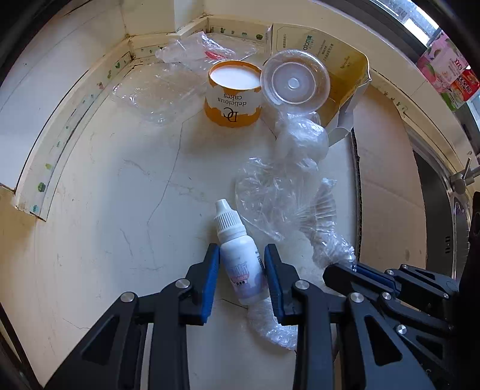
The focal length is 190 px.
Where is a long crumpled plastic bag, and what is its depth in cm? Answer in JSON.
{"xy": [285, 198], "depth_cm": 12.6}
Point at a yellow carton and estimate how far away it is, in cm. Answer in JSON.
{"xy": [345, 75], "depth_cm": 15.4}
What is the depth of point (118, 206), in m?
0.131
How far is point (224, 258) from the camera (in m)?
0.113
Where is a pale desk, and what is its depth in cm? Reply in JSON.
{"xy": [120, 210], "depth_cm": 13.0}
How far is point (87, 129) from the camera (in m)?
0.146
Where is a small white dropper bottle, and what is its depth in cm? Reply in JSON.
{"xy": [240, 255], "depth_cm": 10.9}
